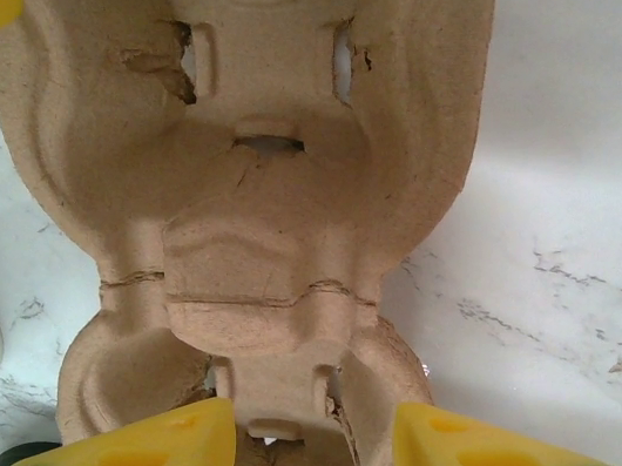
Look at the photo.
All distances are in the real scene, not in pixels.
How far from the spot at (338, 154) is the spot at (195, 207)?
Close to 4.0 centimetres.
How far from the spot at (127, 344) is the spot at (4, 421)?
Close to 12.8 centimetres.
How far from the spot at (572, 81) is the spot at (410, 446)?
Close to 11.3 centimetres.
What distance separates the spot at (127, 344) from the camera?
Maybe 12.8 centimetres.
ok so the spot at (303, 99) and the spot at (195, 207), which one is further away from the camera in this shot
The spot at (303, 99) sits farther back.
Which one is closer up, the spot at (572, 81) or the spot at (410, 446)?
the spot at (410, 446)
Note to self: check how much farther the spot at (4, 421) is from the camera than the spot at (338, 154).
Approximately 8.0 centimetres.
